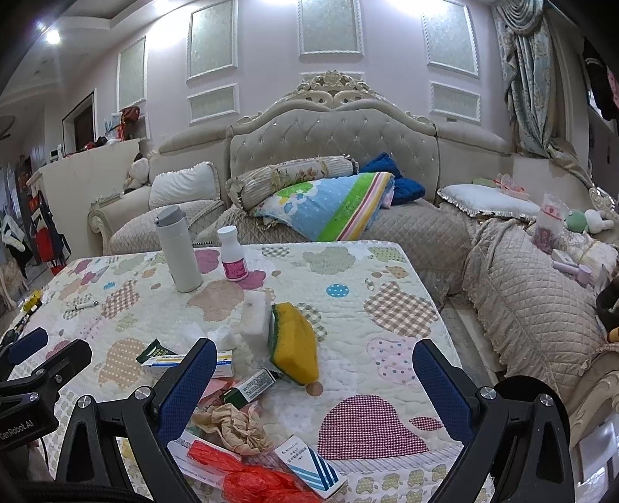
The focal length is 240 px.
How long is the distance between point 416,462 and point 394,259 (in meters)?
0.429

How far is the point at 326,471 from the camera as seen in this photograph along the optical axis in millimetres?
145

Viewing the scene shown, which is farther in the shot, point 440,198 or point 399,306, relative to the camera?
point 440,198

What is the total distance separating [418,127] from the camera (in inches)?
56.18

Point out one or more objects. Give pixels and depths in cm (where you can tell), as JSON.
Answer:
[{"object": "sofa", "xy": [332, 152]}, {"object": "small green box", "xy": [253, 387], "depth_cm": 23.9}, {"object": "blue-striped box", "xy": [309, 466], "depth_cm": 15.1}, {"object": "worktop", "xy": [387, 309], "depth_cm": 38.1}]

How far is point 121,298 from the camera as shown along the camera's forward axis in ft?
1.434

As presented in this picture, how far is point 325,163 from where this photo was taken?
1.210 meters

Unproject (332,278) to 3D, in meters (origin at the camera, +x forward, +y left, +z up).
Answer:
(0.474, -0.046, -0.054)

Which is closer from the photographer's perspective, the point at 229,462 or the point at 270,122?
the point at 229,462

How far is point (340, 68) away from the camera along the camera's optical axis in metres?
1.427

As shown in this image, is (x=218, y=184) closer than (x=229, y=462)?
No

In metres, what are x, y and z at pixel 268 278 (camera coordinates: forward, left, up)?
(0.486, 0.083, -0.054)

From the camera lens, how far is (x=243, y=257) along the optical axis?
18.74 inches

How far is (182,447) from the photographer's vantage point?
0.493 ft

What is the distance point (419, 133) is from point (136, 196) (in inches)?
86.31

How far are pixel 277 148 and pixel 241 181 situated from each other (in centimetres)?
57.2

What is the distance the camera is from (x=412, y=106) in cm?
147.3

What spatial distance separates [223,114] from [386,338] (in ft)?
6.600
